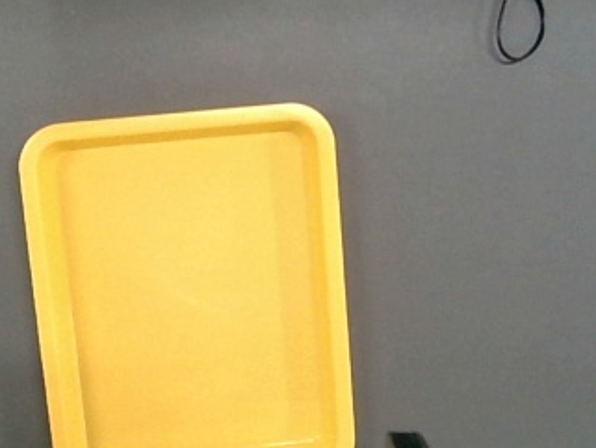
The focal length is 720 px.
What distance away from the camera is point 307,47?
630 millimetres

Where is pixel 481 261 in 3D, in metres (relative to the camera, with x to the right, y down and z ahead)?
(0.164, 0.033, 0.677)

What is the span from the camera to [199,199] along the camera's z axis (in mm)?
630

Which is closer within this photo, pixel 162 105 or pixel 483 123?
pixel 162 105

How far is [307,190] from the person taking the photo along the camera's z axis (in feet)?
2.106

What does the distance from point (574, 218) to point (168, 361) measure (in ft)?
1.281

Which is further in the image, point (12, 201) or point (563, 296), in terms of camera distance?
point (563, 296)

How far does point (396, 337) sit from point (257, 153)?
0.694 ft

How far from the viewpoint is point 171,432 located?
2.149 ft

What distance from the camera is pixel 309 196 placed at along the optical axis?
642mm

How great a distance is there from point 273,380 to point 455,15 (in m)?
0.362

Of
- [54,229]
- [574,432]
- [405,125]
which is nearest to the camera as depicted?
[54,229]

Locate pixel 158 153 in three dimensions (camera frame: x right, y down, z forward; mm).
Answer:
(-123, -62, 620)

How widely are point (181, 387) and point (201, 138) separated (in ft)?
0.743

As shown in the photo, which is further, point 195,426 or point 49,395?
point 195,426

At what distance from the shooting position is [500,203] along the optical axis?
673mm

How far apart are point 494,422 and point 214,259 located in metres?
0.304

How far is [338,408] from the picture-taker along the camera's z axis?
2.144 feet

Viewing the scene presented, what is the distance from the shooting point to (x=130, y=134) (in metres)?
0.593

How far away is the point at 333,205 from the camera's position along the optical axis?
0.622 metres

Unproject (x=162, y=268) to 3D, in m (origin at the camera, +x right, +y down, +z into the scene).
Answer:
(-0.122, 0.040, 0.634)

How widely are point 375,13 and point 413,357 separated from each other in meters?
0.311

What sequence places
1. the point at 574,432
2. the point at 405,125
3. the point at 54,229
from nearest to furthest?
the point at 54,229
the point at 405,125
the point at 574,432
